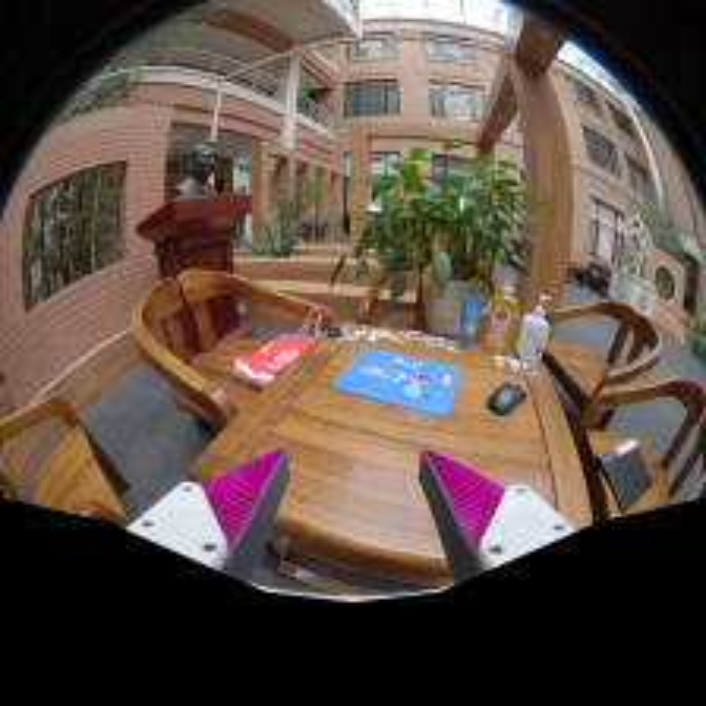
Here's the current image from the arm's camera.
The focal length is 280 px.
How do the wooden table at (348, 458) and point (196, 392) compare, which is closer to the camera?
The wooden table at (348, 458)
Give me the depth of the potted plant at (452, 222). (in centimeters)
108.3 centimeters
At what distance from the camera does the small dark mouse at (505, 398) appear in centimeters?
51.3 centimeters
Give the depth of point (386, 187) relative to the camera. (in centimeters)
107.0 centimeters
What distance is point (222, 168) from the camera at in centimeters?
500.0 centimeters
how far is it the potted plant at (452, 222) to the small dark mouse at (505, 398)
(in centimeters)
89.6 centimeters
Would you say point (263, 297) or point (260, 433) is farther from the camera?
Point (263, 297)
